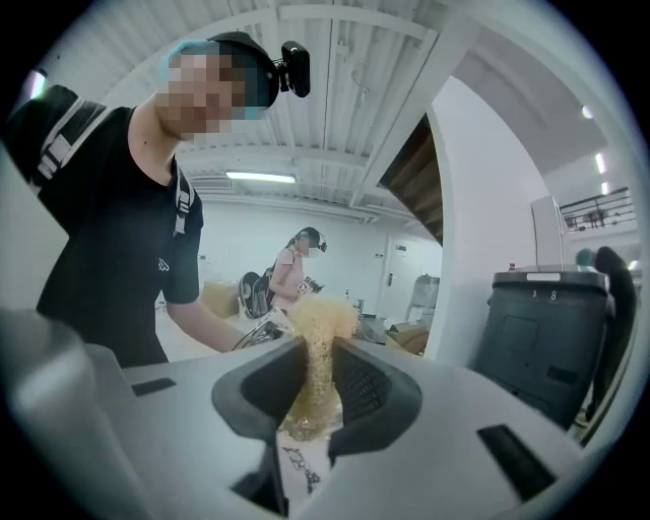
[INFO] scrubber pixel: 320,323
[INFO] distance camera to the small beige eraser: Small beige eraser not found
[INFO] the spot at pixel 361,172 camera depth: 2.15 meters
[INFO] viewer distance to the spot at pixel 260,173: 2.11 meters
